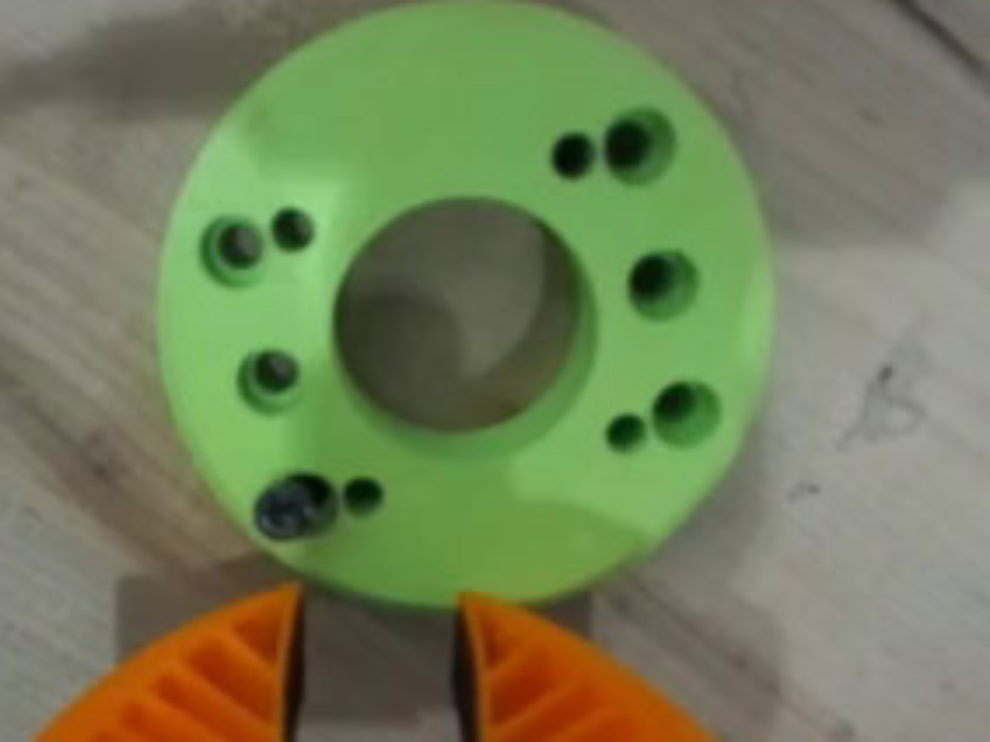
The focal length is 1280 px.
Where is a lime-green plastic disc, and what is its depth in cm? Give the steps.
Pixel: (467, 99)
Edge pixels: (159, 302), (771, 302)
Size in pixels = 771 - 159 = 612 px
Physical size ≈ 8.7 cm
Depth = focal length · physical size / size in pixels = 1280 · 8.7 / 612 = 18.2 cm
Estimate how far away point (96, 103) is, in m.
0.192
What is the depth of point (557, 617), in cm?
21.9
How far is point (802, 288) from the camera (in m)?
0.199
